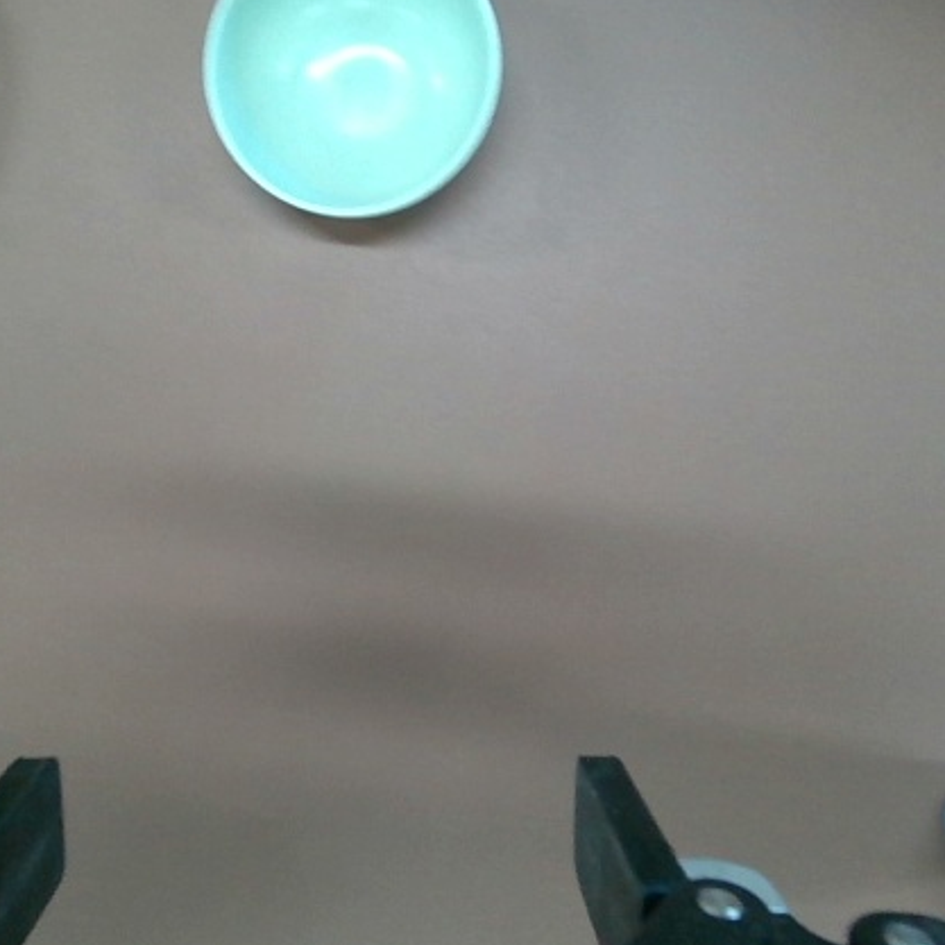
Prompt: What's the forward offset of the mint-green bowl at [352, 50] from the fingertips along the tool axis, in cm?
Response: 29.2 centimeters.

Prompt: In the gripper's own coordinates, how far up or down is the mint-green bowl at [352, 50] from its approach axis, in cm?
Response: Up: 23.3 centimeters.

